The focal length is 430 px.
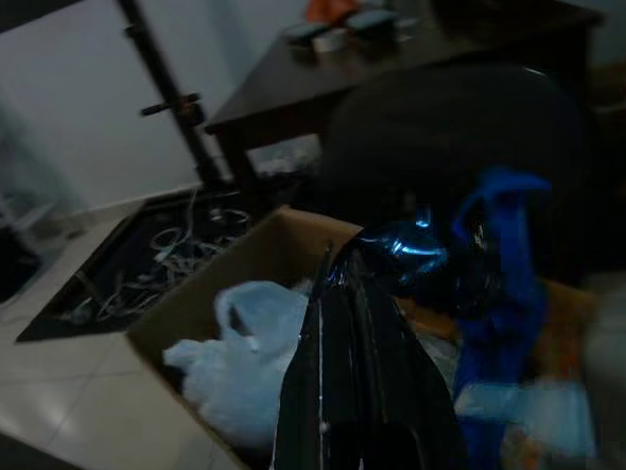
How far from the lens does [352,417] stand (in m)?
0.067

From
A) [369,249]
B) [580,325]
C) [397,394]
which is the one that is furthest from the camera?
[580,325]

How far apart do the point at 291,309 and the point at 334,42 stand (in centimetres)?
77.7

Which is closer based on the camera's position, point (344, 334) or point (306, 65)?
point (344, 334)

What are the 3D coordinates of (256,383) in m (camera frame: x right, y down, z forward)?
(-0.056, 0.146, 0.424)

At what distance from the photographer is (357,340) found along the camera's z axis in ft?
0.263

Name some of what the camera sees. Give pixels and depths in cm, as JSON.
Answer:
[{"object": "shiny blue wrapper", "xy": [425, 258], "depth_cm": 14.1}]

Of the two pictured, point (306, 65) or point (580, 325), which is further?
point (306, 65)

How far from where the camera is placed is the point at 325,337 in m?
0.081

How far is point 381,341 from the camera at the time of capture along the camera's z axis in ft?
0.252

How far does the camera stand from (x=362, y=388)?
0.243 ft

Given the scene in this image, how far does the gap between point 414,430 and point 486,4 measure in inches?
42.61

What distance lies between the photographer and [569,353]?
37.7 cm

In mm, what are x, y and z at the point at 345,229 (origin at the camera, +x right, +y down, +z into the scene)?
(46, -8, 616)

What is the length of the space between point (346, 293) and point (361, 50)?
956mm

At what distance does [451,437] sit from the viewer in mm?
66

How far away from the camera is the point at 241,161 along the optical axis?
0.881 metres

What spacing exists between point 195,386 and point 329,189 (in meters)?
0.431
